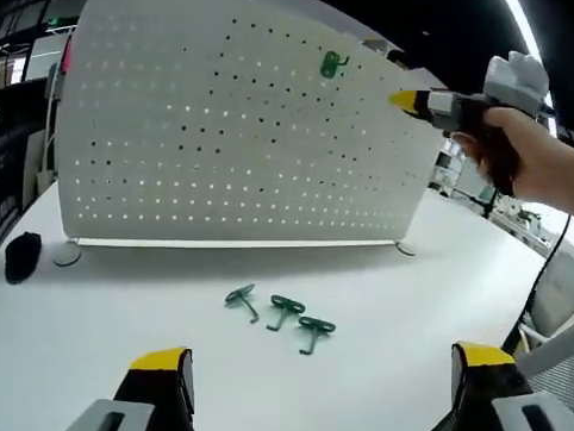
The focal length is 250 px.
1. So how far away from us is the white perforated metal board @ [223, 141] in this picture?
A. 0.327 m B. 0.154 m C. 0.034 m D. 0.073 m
A
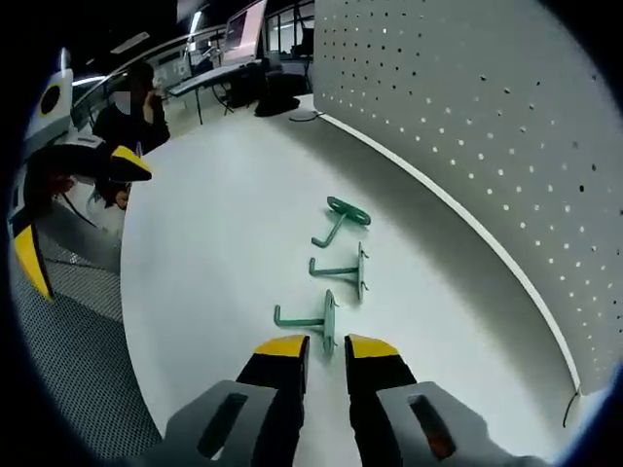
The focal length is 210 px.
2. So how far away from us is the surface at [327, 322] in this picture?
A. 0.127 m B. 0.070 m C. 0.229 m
A
